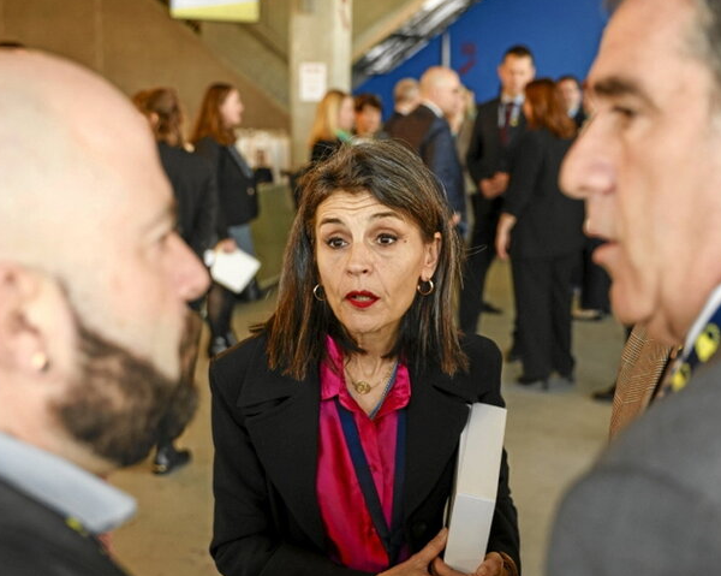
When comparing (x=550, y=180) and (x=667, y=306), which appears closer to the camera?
(x=667, y=306)

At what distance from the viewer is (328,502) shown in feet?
5.34

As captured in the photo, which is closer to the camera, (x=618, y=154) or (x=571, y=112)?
(x=618, y=154)

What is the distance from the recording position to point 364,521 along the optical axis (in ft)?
5.36

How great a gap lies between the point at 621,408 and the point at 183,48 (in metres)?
8.71

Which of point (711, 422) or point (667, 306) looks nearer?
point (711, 422)

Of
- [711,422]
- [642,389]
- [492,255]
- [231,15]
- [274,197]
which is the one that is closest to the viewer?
[711,422]

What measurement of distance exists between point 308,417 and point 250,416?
0.33 feet

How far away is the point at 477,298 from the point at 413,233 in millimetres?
3827

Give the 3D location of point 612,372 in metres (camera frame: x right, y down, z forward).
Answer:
(1.52, 0.51, 5.63)

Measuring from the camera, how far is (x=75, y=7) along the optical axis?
30.2ft

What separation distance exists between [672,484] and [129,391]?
1.45 feet

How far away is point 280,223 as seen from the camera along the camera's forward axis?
7774 millimetres

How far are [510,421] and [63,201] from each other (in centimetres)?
417

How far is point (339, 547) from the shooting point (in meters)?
1.64

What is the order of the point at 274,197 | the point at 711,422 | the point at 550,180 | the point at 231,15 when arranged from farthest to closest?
1. the point at 231,15
2. the point at 274,197
3. the point at 550,180
4. the point at 711,422

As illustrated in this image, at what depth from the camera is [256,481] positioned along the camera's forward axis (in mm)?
1662

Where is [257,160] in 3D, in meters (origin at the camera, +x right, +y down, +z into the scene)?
(-0.92, -1.14, 8.32)

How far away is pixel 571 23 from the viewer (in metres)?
12.5

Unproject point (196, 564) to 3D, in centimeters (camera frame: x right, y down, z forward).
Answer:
(-60, 101, 342)

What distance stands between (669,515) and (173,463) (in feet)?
12.5

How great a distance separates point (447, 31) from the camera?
13090 mm

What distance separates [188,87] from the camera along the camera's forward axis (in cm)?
954
